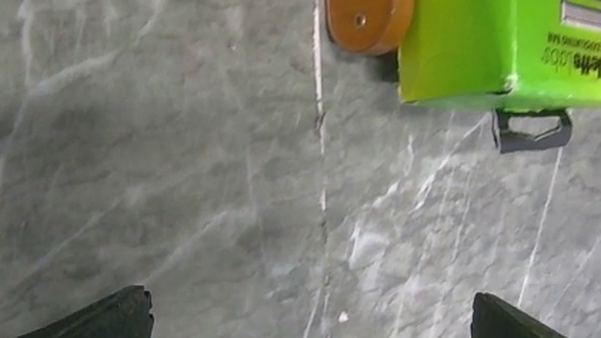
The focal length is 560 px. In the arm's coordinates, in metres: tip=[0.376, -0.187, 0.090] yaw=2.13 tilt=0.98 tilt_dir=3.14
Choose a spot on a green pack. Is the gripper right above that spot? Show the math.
Green pack: pixel (528, 17)
Spot straight below the gripper: (189, 264)
Gap right in the picture ≈ 0.086 m
Gap up in the picture ≈ 0.089 m
Picture right, in the arm's axes = (cos(yaw), sin(yaw)) = (cos(2.13), sin(2.13)) = (-0.531, 0.848)
Picture up, in the arm's axes = (-sin(yaw), cos(yaw)) = (-0.848, -0.531)
Move = gap right · picture right + gap up · picture up = 0.086 · (-0.531, 0.848) + 0.089 · (-0.848, -0.531) = (-0.121, 0.026) m
Goal = tip + move = (0.376, -0.187) + (-0.121, 0.026) = (0.255, -0.161) m
Length of the move = √((-0.121)² + 0.026²) = 0.124 m
Lined up (within 0.02 m)? 0.124 ≥ 0.02, so no
